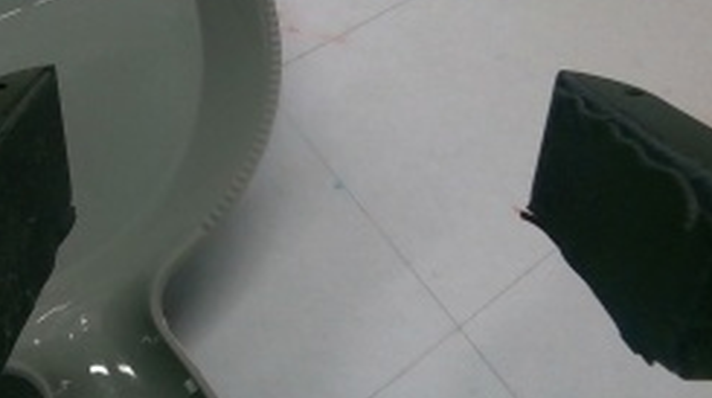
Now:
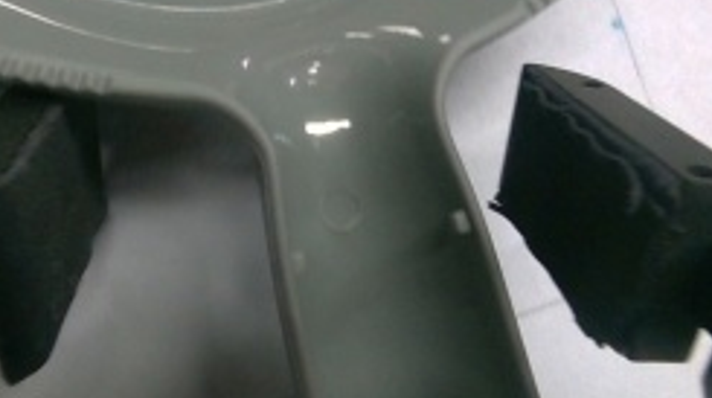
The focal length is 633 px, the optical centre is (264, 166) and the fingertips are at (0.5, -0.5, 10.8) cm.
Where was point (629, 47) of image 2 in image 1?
[353, 199]
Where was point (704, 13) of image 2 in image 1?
[399, 154]
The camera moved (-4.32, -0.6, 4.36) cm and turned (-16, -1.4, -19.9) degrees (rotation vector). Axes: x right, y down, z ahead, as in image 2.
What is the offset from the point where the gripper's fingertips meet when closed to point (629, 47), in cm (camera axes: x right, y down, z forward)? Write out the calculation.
Same point in image 1: (353, 199)
Lens distortion: small
Corrected for the turn = (353, 199) rotated by (16, 1.4, 19.9) degrees = (384, 55)
Shift in x = 384 - 629 = -245 px
Pixels from centre = 384 - 264 = 120 px
Depth = (focal length * move right - pixels from centre * move ahead) / shift = (633 * (-4.32) - 120 * 4.36) / (-245) = (-2734.56 - 523.2) / (-245) = -3257.76 / (-245) = 13.3 cm
Right of the camera = (x - centre x) * depth / focal length = (629 - 264) * 13.3 / 633 = 7.7 cm
Down from the camera = (y - centre y) * depth / focal length = (47 - 166) * 13.3 / 633 = -2.5 cm
Offset = (right, down, depth) - fingertips = (7.7, -2.5, 13.3) - (0.5, -0.5, 10.8) = (7.2, -2.0, 2.5) cm
Is that point where the fingertips would close? no
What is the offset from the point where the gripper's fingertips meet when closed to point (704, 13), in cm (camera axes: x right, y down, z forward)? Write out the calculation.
Same point in image 1: (399, 154)
Lens distortion: small
Corrected for the turn = (399, 154) rotated by (16, 1.4, 19.9) degrees = (447, 27)
Shift in x = 447 - 704 = -257 px
Pixels from centre = 447 - 264 = 183 px
Depth = (focal length * move right - pixels from centre * move ahead) / shift = (633 * (-4.32) - 183 * 4.36) / (-257) = (-2734.56 - 797.88) / (-257) = -3532.44 / (-257) = 13.7 cm
Right of the camera = (x - centre x) * depth / focal length = (704 - 264) * 13.7 / 633 = 9.5 cm
Down from the camera = (y - centre y) * depth / focal length = (13 - 166) * 13.7 / 633 = -3.3 cm
Offset = (right, down, depth) - fingertips = (9.5, -3.3, 13.7) - (0.5, -0.5, 10.8) = (9.0, -2.8, 2.9) cm
Is that point where the fingertips would close? no
